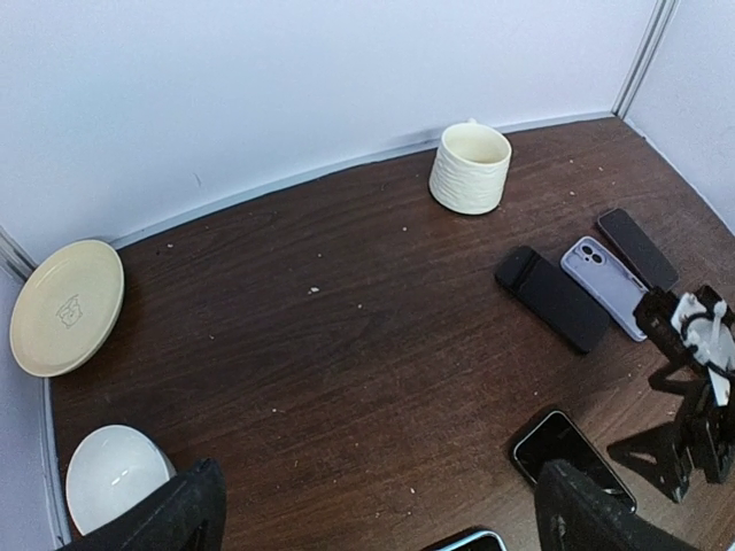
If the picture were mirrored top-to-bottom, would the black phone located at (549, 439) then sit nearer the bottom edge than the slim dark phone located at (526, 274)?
No.

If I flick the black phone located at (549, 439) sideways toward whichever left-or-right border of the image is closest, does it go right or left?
Right.

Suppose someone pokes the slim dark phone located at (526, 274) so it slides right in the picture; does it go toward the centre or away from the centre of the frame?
Away from the centre.

